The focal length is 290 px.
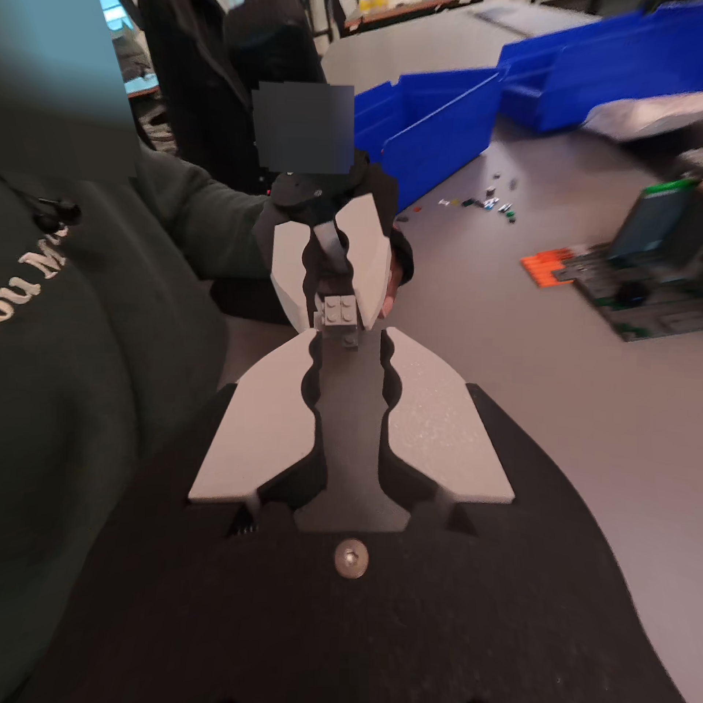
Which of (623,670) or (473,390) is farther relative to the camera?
(473,390)

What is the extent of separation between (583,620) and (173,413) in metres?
0.268

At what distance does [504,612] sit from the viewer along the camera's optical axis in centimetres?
4.3

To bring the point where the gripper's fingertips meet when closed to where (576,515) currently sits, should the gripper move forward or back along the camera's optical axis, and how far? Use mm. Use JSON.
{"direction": "back", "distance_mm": 85}

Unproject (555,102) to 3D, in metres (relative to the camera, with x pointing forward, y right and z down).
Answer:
(0.466, 0.323, -0.394)

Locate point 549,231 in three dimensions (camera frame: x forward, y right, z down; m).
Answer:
(0.354, 0.237, -0.143)

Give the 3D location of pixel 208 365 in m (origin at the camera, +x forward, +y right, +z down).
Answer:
(0.286, -0.139, 0.013)

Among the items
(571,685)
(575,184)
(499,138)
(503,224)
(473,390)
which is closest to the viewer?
(571,685)

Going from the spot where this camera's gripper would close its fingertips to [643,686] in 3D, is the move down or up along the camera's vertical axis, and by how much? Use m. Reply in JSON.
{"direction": "down", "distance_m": 0.054}

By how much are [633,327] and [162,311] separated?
39.9 cm

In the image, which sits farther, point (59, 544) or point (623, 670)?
point (59, 544)

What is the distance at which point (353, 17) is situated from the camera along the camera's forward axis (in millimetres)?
2156

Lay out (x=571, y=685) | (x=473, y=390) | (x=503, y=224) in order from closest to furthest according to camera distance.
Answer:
(x=571, y=685) → (x=473, y=390) → (x=503, y=224)

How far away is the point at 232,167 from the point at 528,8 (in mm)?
1162

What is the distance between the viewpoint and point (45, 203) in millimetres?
185

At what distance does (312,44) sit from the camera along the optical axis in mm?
155

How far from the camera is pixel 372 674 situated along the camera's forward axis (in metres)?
0.038

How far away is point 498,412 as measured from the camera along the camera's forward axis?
0.083 meters

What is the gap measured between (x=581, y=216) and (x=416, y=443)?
0.434 meters

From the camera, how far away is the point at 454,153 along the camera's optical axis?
0.449 metres

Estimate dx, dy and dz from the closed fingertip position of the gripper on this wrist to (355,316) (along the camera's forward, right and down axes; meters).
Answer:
(0.003, 0.002, -0.009)

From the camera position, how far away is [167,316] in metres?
0.252

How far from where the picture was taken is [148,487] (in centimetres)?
6.4

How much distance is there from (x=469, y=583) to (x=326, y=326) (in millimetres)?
116

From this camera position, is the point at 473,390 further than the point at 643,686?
Yes

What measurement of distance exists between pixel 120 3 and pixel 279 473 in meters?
4.355

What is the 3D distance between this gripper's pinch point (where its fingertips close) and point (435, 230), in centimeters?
31.7
